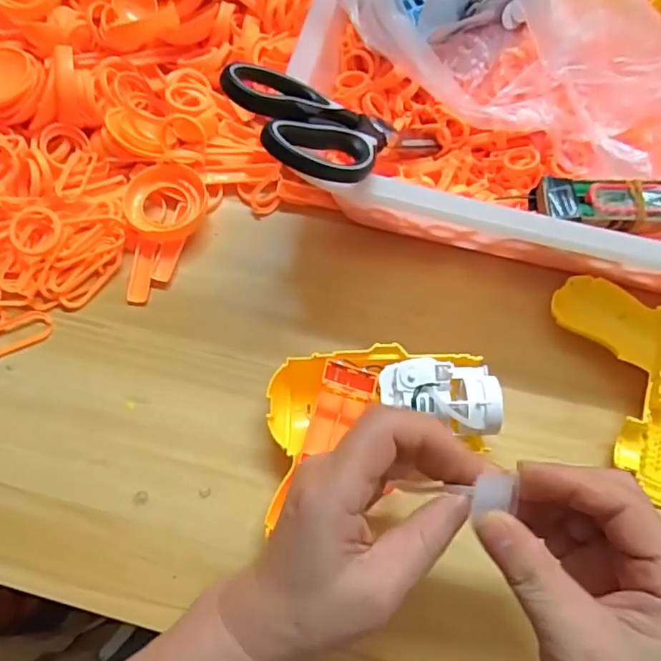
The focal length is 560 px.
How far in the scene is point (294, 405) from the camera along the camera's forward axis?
35.8 centimetres

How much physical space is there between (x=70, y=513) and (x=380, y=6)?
1.177 ft

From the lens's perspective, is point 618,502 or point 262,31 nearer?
point 618,502

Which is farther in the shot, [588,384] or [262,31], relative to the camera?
[262,31]

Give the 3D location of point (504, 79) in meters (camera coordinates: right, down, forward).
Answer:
(0.121, -0.174, 0.387)

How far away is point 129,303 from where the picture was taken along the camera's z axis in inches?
15.39

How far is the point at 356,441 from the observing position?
23.0 centimetres

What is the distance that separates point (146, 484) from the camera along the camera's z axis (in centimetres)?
34.8

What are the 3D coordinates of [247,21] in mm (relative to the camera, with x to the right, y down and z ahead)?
(-67, -249, 450)

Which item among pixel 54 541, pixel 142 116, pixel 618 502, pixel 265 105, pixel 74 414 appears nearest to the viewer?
pixel 618 502

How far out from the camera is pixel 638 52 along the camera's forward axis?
14.68 inches

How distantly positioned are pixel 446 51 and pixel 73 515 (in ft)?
1.299

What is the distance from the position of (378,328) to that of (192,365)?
128mm

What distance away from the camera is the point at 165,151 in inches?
16.26

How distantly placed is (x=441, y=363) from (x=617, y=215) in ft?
0.468

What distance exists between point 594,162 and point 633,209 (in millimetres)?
55

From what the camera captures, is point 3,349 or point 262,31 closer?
point 3,349

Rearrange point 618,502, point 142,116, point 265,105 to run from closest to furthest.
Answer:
1. point 618,502
2. point 265,105
3. point 142,116

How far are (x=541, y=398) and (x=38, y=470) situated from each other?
320 mm

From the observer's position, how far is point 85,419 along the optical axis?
0.362m

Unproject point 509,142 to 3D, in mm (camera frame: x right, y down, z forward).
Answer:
(129, -135, 402)

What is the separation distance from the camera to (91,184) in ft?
1.349

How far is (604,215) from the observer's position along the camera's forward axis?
34.3 cm
